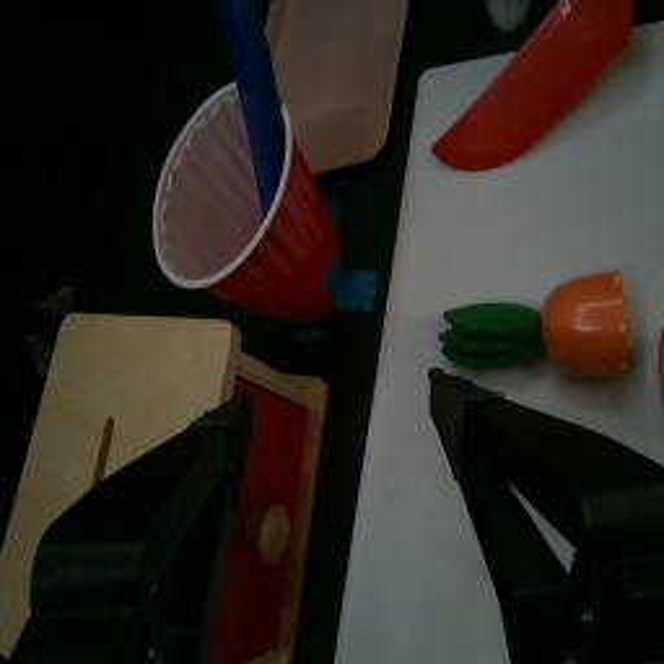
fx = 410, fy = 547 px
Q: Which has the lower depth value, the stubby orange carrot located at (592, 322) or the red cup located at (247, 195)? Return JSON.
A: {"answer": "stubby orange carrot"}
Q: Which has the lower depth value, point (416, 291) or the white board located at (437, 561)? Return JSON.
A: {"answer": "white board located at (437, 561)"}
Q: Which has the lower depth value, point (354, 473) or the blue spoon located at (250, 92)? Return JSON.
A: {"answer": "blue spoon located at (250, 92)"}
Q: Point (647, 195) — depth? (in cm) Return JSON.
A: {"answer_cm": 20.8}
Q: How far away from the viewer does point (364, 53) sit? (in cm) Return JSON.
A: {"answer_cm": 31.6}
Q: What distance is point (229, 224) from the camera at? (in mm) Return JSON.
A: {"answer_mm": 271}
